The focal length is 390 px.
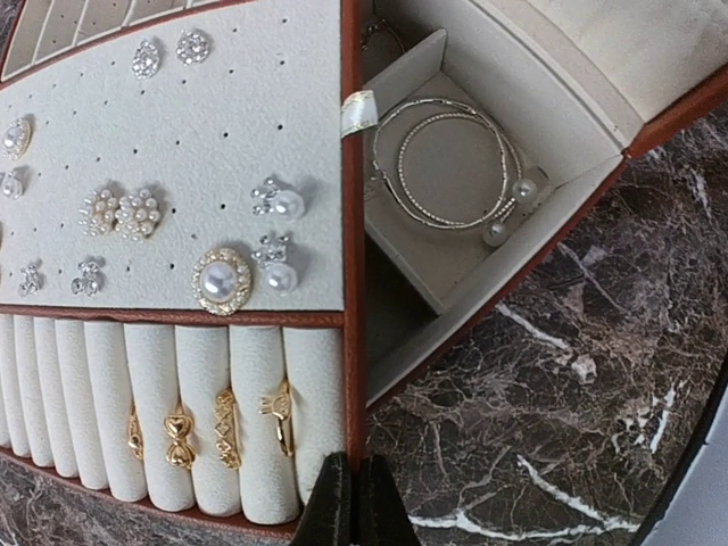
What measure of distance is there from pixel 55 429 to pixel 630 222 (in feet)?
0.867

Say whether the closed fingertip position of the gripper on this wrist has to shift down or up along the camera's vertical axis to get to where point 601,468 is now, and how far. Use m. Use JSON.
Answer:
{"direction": "down", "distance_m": 0.055}

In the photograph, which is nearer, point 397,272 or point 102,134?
point 102,134

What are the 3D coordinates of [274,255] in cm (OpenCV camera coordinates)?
(-1.8, -0.4, 8.8)

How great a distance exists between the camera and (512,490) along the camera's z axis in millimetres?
172

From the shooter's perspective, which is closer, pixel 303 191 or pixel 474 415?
pixel 303 191

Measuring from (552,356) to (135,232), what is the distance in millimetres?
180

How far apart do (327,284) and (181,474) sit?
68 mm

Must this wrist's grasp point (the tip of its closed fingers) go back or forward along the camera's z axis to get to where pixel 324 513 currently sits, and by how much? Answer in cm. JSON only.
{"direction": "back", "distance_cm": 2.7}

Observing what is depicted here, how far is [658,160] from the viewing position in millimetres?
164

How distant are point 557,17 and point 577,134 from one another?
0.045 m

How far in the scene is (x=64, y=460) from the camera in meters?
0.095

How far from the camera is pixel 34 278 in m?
0.097

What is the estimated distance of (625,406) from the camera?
0.166 meters

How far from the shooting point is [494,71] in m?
0.135

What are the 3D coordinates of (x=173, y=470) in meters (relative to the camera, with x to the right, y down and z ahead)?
(-0.050, 0.054, 0.090)

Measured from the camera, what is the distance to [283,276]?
0.285 feet

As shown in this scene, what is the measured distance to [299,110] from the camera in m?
0.089

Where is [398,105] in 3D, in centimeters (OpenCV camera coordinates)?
(2.1, -7.7, 16.7)

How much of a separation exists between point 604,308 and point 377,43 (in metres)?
0.174

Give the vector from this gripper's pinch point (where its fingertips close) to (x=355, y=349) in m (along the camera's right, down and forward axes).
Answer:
(0.000, -0.035, -0.005)

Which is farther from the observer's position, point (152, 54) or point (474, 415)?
point (474, 415)

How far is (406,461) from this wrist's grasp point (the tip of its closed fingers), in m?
0.096

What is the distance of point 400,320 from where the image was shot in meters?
0.171
